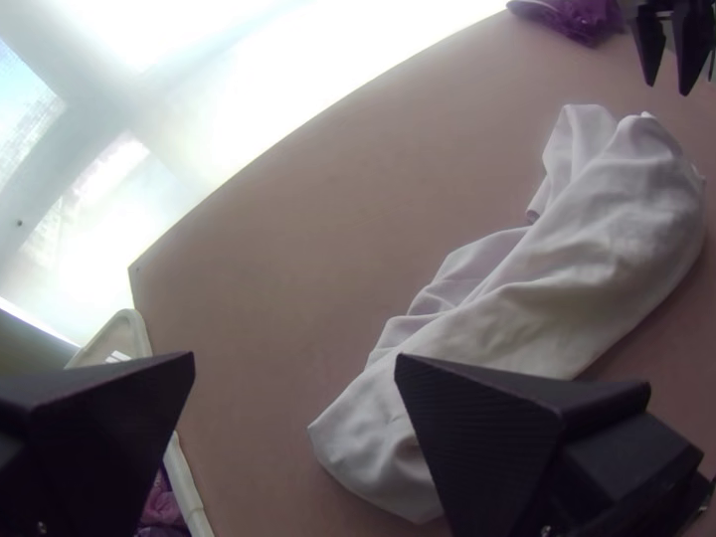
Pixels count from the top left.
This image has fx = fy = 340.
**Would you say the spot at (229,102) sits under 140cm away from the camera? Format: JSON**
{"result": true}

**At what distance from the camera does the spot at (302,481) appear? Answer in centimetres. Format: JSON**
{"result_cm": 27.3}

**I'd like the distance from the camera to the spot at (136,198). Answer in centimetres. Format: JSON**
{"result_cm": 57.4}

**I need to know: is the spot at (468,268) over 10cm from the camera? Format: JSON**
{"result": true}

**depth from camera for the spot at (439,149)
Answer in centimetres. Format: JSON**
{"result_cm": 42.2}

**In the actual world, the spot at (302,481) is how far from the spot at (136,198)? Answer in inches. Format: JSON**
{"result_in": 23.8}

